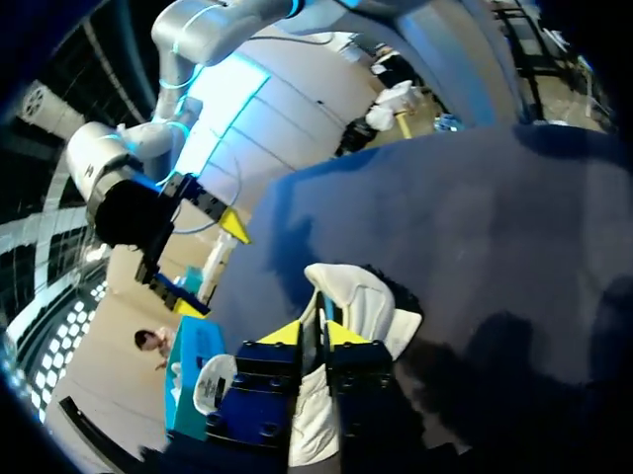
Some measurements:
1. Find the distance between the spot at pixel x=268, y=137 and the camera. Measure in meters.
1.959 meters, roughly.
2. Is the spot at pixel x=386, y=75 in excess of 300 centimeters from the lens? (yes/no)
no
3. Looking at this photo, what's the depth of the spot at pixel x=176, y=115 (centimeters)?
Looks like 41.4 centimeters.
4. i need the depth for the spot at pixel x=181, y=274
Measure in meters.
I'd say 2.050 meters.
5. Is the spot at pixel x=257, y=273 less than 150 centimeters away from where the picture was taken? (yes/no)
yes
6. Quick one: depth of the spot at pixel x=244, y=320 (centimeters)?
The depth is 51.4 centimeters.
